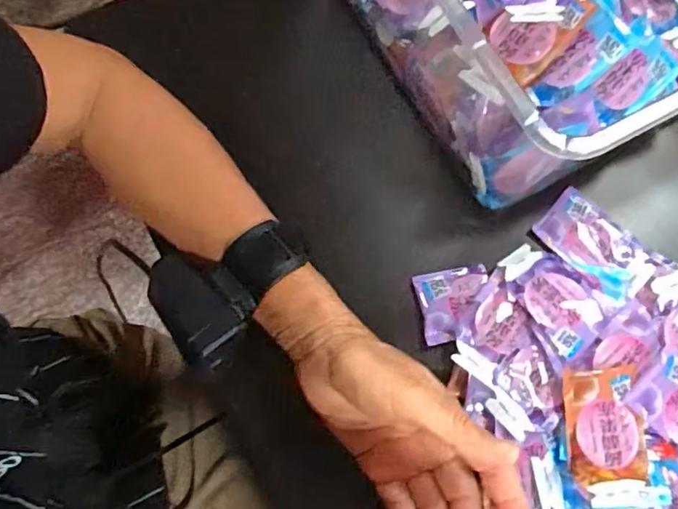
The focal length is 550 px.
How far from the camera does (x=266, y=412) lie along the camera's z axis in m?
0.452

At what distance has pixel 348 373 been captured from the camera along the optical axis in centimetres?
29.4

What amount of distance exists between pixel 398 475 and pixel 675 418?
0.564 ft

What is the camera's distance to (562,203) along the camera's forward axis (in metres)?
0.380

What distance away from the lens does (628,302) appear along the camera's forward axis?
35.0cm

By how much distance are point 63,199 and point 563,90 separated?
1.063 metres

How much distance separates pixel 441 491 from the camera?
0.312 m

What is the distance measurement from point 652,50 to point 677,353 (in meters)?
0.187

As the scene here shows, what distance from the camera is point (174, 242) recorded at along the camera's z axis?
1.112 ft

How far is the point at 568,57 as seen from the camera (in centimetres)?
32.1

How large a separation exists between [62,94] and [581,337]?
33.6 cm

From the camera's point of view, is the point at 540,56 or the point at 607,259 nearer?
the point at 540,56

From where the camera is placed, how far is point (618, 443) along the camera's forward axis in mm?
320

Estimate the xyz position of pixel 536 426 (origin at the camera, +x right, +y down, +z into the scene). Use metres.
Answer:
(0.119, 0.103, 0.326)

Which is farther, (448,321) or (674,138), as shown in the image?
(674,138)

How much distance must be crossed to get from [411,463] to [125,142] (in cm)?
24.7

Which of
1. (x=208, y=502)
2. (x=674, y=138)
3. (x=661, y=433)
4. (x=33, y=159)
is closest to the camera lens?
(x=661, y=433)

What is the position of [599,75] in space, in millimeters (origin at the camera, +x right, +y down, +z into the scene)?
(155, -106, 322)

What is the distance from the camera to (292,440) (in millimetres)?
446

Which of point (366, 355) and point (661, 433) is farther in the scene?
point (661, 433)

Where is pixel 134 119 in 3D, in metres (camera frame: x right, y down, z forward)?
(-0.119, -0.079, 0.325)

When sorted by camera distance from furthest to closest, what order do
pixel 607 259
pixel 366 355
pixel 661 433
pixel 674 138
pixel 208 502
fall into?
pixel 208 502, pixel 674 138, pixel 607 259, pixel 661 433, pixel 366 355

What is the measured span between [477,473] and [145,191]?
0.833 ft
